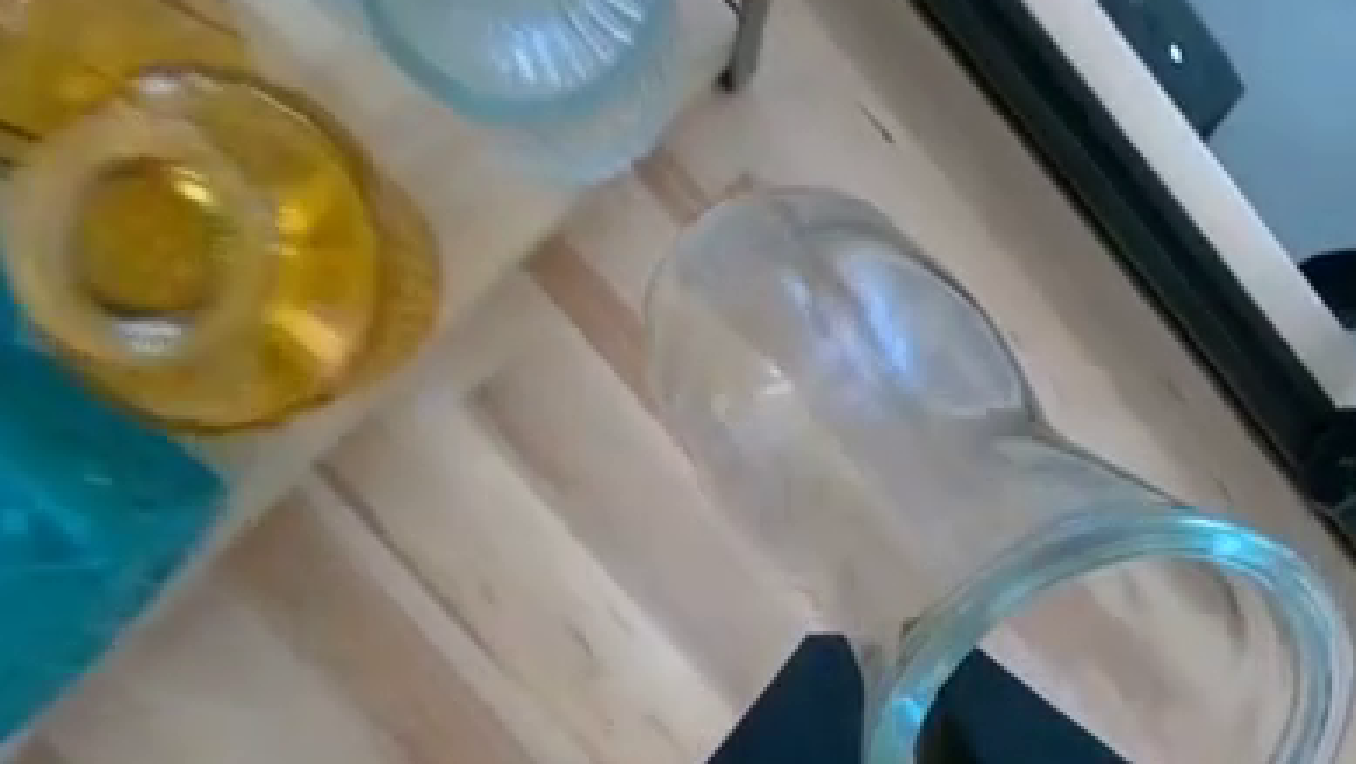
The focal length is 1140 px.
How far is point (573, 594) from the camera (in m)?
0.36
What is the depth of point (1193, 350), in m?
0.36
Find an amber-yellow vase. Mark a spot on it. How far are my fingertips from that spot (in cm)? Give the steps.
Where the fingertips would meet: pixel (883, 685), depth ≈ 10.9 cm
Amber-yellow vase: pixel (214, 242), depth ≈ 20.0 cm
Ahead = object depth - fingertip depth = 20.0 - 10.9 = 9.1 cm
Right of the fingertips ≈ -11.0 cm
Down from the fingertips ≈ -6.3 cm
Total distance = √(ahead² + right² + down²) = √(9.1² + (-11.0)² + (-6.3)²) = 15.6 cm
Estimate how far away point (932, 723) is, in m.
0.09
